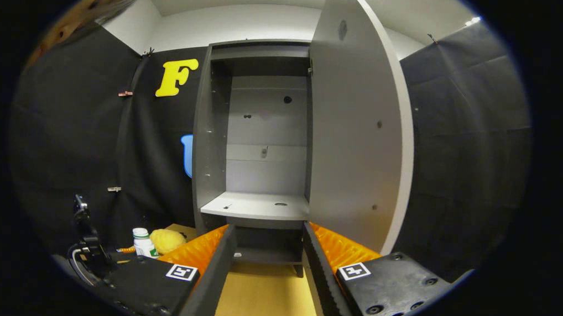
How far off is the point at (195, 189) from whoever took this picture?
466 mm
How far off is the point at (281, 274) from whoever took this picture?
555 mm
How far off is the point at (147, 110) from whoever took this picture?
840 mm
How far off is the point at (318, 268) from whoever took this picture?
90 mm
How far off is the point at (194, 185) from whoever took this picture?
465 mm
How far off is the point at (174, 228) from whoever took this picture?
813 mm
